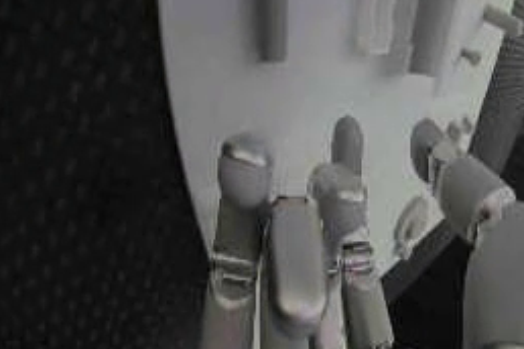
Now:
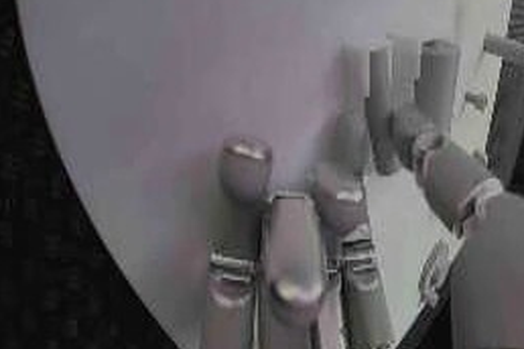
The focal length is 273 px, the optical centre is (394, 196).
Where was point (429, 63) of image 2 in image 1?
out of view
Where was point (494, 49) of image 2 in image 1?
[494, 19]
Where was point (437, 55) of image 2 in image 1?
out of view
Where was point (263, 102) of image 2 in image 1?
out of view
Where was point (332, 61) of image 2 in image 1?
out of view
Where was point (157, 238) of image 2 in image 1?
[199, 6]
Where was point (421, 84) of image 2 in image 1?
[426, 0]
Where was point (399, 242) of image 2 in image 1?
[384, 162]
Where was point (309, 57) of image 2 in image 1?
out of view
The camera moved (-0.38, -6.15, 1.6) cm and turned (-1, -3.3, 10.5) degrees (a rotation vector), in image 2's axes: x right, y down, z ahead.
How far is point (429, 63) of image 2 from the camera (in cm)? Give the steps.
Match in image 1: out of view, so can't triangulate
Depth by eye ≈ 13.8 cm
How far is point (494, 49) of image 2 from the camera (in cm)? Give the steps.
Match in image 1: (494, 19)
Lens distortion: too large to triangulate
Depth by eye ≈ 22.9 cm
